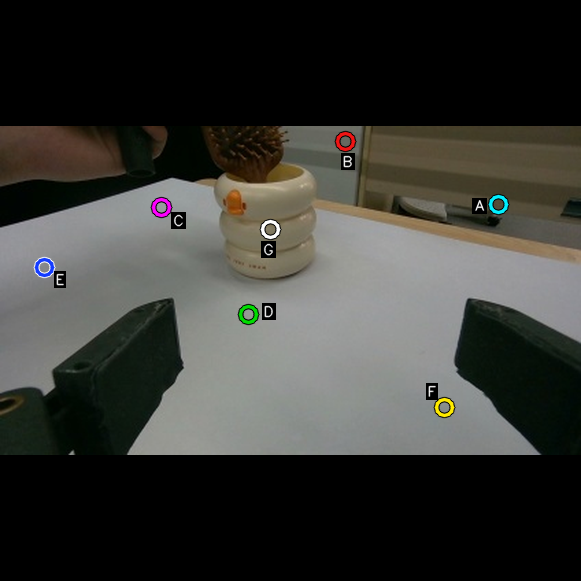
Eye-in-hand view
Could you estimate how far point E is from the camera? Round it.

approximately 35 cm

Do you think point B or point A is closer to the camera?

point A

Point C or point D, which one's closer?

point D

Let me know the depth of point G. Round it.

approximately 28 cm

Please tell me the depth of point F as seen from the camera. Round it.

approximately 19 cm

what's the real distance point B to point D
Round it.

approximately 136 cm

